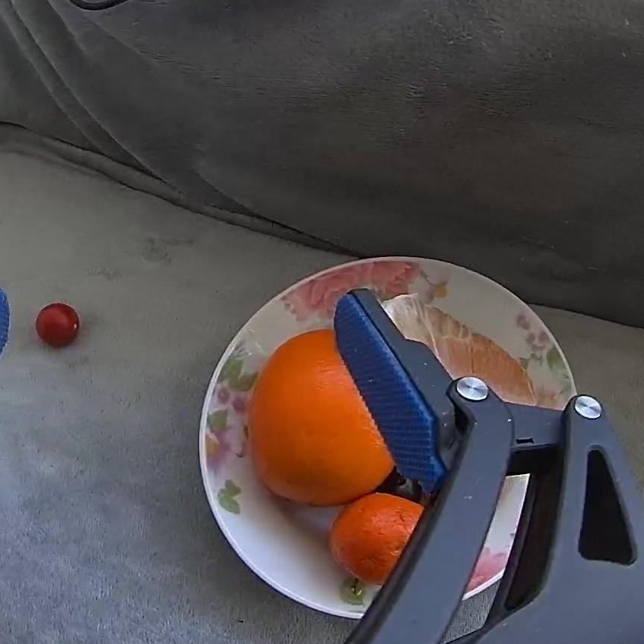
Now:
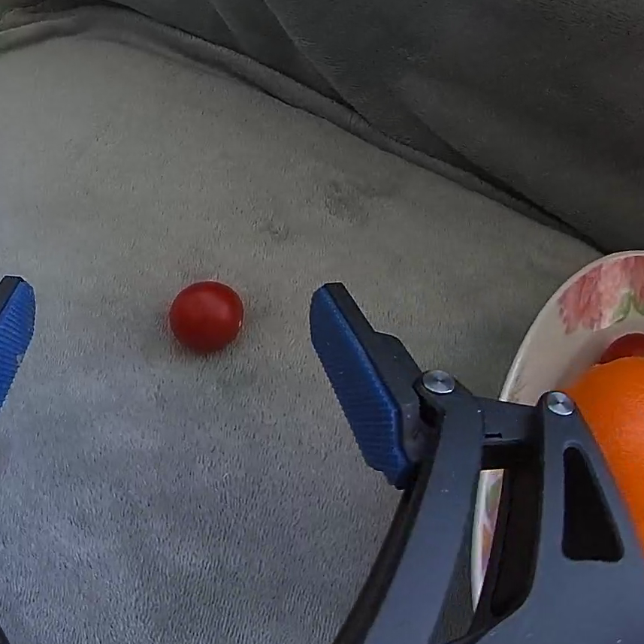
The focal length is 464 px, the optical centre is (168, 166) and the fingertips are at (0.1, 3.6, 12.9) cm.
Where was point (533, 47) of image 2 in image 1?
[257, 129]
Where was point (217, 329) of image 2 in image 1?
[62, 331]
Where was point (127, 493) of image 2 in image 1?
[11, 430]
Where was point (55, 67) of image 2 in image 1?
out of view
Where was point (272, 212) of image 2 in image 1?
[105, 261]
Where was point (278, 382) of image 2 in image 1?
[101, 362]
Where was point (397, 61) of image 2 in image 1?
[189, 150]
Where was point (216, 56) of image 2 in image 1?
[83, 158]
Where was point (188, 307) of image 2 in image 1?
[43, 319]
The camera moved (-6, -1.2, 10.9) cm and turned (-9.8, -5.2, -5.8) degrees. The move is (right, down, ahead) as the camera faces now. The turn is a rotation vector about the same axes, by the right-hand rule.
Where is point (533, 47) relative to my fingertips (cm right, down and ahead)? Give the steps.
Match in image 1: (257, 129)
Lens distortion: too large to triangulate
Depth by eye ≈ 12.7 cm
Right of the camera ≈ 13.5 cm
Down from the camera ≈ -4.4 cm
From the fingertips = (right, down, depth) − fingertips = (13.5, -4.4, 12.7) − (0.1, 3.6, 12.9) = (13.4, -8.0, -0.2) cm
Is that point where the fingertips would close? no
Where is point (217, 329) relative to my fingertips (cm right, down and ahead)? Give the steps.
Match in image 1: (62, 331)
Lens distortion: too large to triangulate
Depth by eye ≈ 14.5 cm
Right of the camera ≈ 1.6 cm
Down from the camera ≈ 5.3 cm
From the fingertips = (right, down, depth) − fingertips = (1.6, 5.3, 14.5) − (0.1, 3.6, 12.9) = (1.5, 1.7, 1.6) cm
Is that point where the fingertips would close? no
